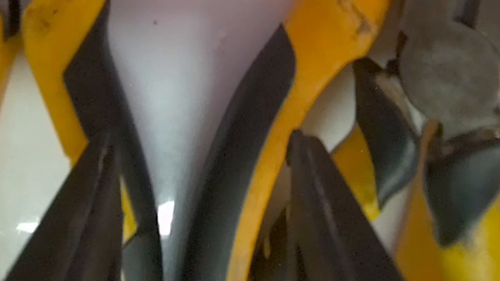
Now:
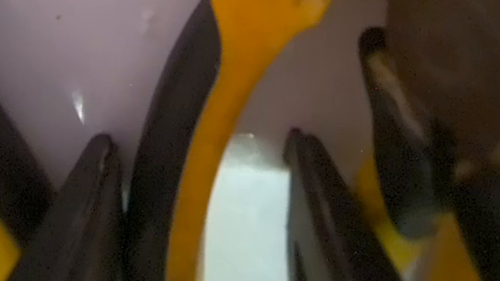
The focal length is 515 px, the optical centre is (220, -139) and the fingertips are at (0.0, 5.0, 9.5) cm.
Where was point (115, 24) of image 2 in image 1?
[196, 37]
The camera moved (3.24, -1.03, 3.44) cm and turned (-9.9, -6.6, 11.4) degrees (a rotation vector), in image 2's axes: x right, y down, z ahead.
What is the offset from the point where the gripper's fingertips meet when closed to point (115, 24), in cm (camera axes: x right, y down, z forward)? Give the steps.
Match in image 1: (196, 37)
Lens distortion: small
Corrected for the turn = (196, 37) rotated by (9.9, 6.6, -11.4) degrees = (280, -61)
Parallax in x = 280 - 115 = 165 px
Pixels from centre = 280 - 220 = 60 px
Depth = (focal length · move right - pixels from centre · move ahead) / parallax = (515 · 3.24 - 60 · 3.44) / 165 = (1668.6 - 206.4) / 165 = 1462.2 / 165 = 8.9 cm
Right of the camera ≈ -1.8 cm
Down from the camera ≈ 2.6 cm
From the fingertips = (right, down, depth) - fingertips = (-1.8, 2.6, 8.9) - (0.0, 5.0, 9.5) = (-1.8, -2.4, -0.6) cm
Between the fingers? no
